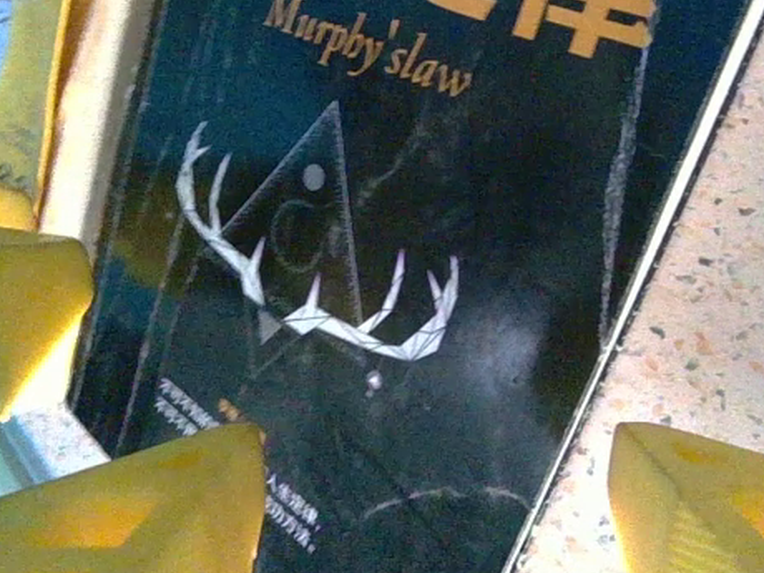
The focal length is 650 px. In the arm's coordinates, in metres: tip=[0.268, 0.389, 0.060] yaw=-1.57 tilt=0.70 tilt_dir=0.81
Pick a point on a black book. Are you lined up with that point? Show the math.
Black book: at (440, 193)
Where the gripper would land if it went straight down: (519, 405)
Error right in the image ≈ -0.015 m
Error up in the image ≈ 0.038 m
Image right, in the arm's axes = (cos(yaw), sin(yaw)) = (cos(-1.57), sin(-1.57)) = (0.001, -1.000)
Image up, in the arm's axes = (-sin(yaw), cos(yaw)) = (1.000, 0.001)
Move = error right · image right + error up · image up = -0.015 · (0.001, -1.000) + 0.038 · (1.000, 0.001) = (0.038, 0.015) m
Target = tip + move = (0.268, 0.389) + (0.038, 0.015) = (0.306, 0.404) m
Distance to move = √(0.038² + 0.015²) = 0.041 m
Lined up (within 0.02 m)? 0.041 ≥ 0.02, so no
